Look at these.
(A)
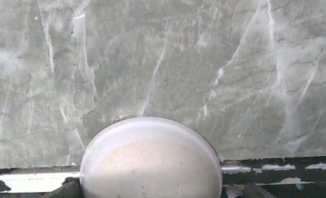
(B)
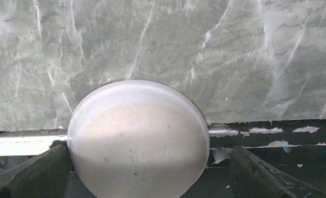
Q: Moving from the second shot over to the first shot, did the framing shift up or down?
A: up
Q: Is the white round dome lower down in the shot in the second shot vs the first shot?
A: no
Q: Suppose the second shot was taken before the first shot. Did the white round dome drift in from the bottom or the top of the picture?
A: the top
